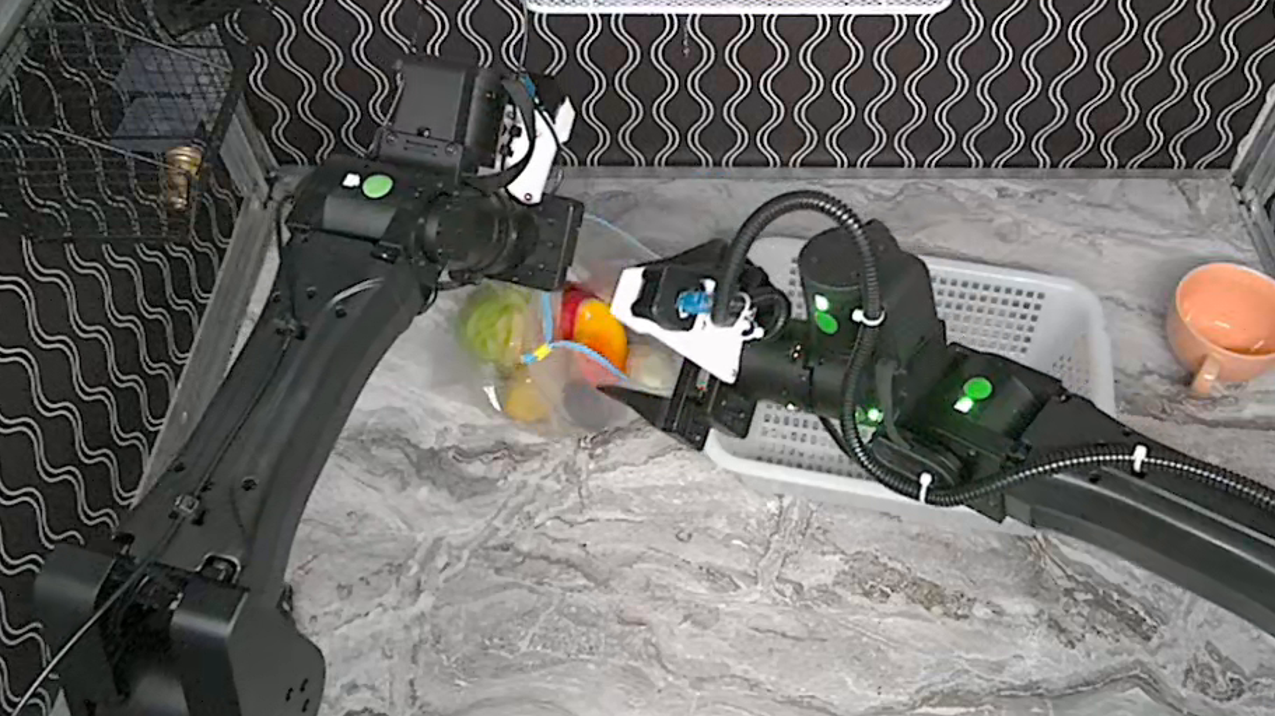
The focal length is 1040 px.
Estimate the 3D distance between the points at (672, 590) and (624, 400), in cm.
28.6
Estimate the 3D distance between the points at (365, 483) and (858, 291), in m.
0.61
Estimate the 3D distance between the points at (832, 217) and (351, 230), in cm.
24.6
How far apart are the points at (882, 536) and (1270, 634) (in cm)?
42.7
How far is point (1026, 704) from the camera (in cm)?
85.2
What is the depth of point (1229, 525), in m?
0.49
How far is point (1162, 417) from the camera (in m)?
1.03
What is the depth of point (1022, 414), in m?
0.56
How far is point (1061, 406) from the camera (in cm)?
56.1
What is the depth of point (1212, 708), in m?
0.85
